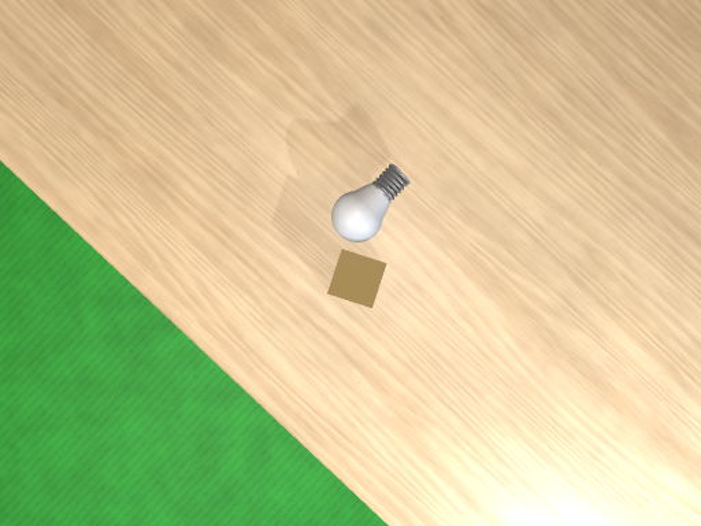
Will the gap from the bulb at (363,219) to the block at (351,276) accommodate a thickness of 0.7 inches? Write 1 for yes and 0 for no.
0

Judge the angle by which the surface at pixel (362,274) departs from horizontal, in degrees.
0 deg

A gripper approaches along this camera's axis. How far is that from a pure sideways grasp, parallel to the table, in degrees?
89 deg

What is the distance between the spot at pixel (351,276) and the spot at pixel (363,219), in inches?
1.9 inches

